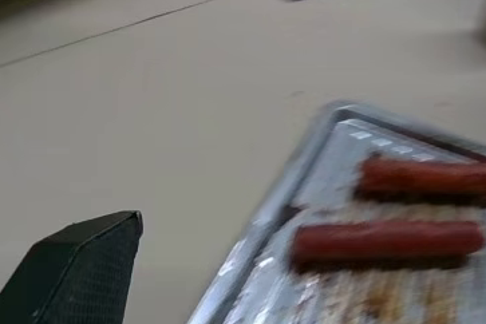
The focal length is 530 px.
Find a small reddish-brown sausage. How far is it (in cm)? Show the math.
Pixel: (378, 241)
Edges: (386, 221), (388, 261)
Span in pixels = √((388 − 386)² + (261 − 221)²) = 40 px
Physical span ≈ 1.8 cm
Distance from the camera = focal length × physical span / span in pixels = 530 × 1.8 / 40 = 23.9 cm
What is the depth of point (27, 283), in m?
0.07
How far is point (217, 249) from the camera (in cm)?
22.9
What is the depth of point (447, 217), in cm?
27.2
